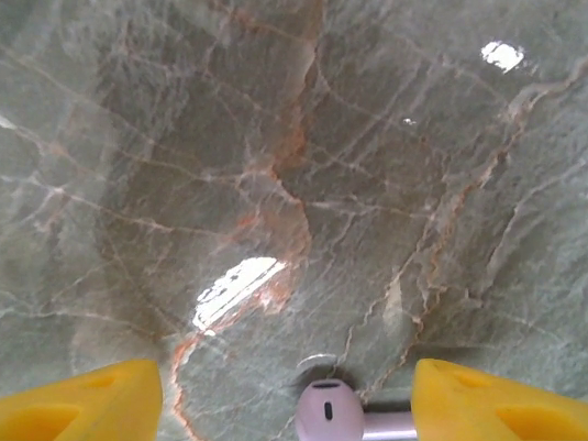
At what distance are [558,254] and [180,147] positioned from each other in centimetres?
7.4

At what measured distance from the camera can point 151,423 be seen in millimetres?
88

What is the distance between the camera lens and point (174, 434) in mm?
110

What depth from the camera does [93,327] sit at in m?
0.093

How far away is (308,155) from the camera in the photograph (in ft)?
0.243

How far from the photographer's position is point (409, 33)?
0.212ft

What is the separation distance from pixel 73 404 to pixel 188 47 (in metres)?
0.061

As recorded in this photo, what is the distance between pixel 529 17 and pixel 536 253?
0.044m

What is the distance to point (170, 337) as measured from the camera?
0.309 ft

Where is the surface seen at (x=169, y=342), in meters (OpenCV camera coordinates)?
(-0.028, 0.027, 0.095)

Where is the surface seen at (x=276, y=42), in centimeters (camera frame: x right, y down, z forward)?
(-0.3, -2.7, 6.5)

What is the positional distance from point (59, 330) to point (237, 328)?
0.039 meters

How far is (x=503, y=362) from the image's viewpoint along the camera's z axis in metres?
0.098

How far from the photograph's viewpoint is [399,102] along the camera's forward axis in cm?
7.0

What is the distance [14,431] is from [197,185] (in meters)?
0.049

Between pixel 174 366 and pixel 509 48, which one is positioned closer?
pixel 509 48

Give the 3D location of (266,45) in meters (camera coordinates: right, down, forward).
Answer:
(-0.004, -0.027, 0.065)

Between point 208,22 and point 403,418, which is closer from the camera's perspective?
point 208,22

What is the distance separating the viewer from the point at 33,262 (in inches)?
3.32

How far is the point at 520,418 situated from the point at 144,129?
79 millimetres
